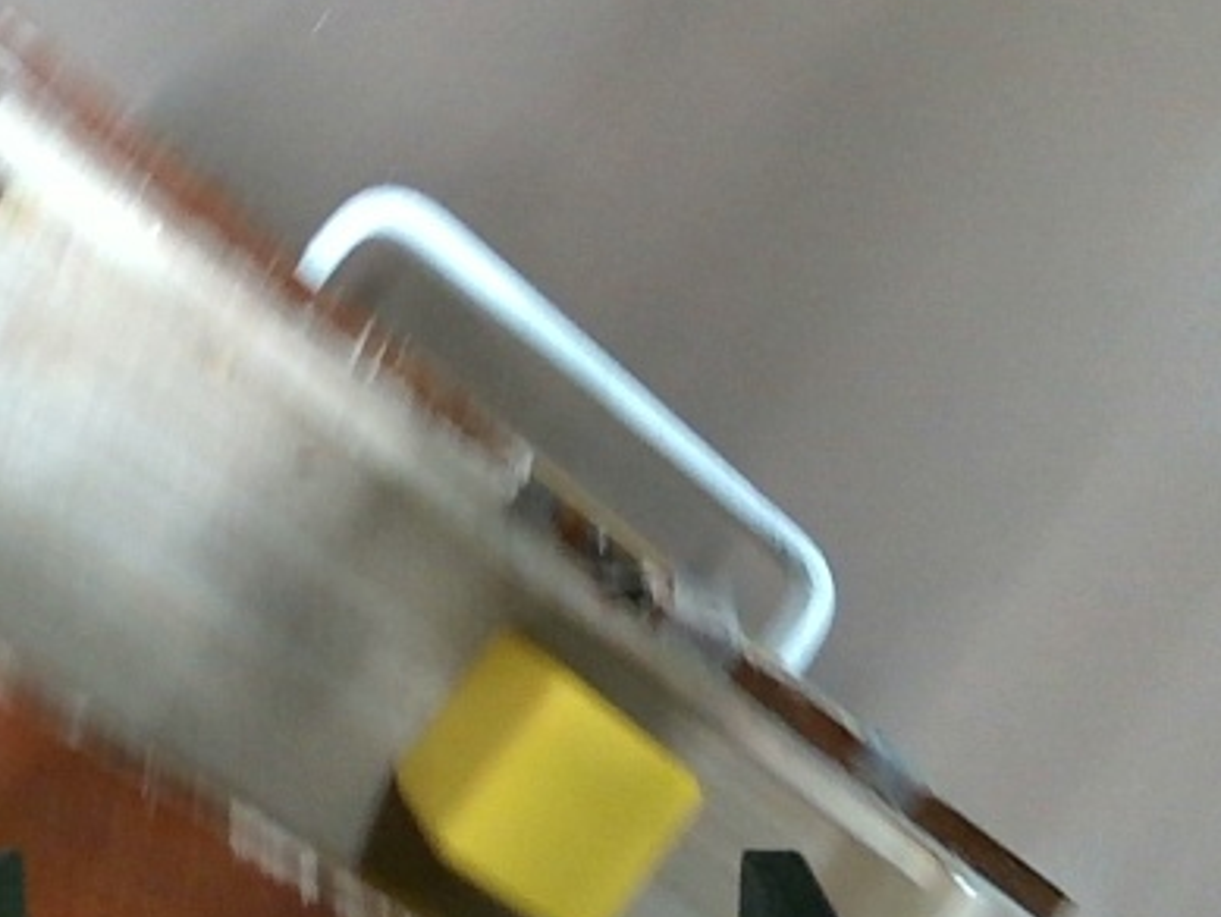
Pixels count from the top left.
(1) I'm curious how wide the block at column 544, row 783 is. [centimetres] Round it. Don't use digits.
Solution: six centimetres
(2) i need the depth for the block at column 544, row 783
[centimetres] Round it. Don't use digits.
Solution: twenty-eight centimetres
